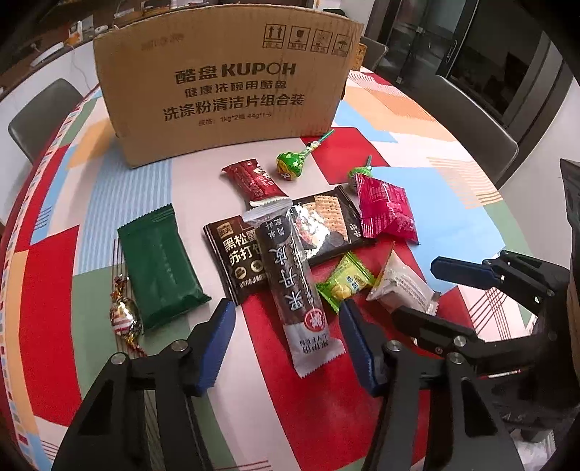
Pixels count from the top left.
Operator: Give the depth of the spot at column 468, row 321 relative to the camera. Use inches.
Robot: It's about 6 in away.
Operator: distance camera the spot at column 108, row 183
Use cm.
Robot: 17 cm from the camera.
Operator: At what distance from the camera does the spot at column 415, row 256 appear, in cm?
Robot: Estimated at 18 cm.
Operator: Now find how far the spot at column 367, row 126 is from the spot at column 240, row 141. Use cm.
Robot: That's roughly 19 cm.
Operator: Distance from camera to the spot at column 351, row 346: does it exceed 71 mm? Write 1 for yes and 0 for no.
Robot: 1
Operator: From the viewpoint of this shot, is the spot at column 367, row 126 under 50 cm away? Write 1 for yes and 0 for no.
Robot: 1
